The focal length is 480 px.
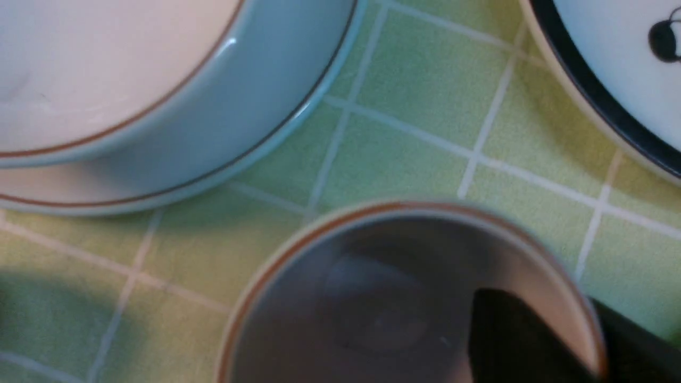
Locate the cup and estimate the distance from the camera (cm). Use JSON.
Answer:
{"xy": [372, 298], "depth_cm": 15.8}

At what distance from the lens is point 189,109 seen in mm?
150

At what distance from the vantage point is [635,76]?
0.163 meters

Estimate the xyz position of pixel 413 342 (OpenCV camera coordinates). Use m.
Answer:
(0.020, 0.046, 0.158)

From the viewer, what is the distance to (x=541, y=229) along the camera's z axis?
16.3 centimetres

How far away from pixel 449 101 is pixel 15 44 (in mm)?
140

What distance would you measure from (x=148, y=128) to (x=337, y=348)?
0.090 m

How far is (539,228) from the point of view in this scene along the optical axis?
6.42 inches

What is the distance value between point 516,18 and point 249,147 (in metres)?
0.101

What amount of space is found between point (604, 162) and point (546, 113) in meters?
0.026

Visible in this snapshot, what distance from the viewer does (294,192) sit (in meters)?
0.161

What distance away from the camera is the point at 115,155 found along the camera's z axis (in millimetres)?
157

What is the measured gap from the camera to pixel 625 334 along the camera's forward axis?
0.085 meters

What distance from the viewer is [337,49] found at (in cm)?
16.2

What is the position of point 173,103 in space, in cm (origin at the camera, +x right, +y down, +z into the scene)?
(-5.2, -2.9, 14.3)
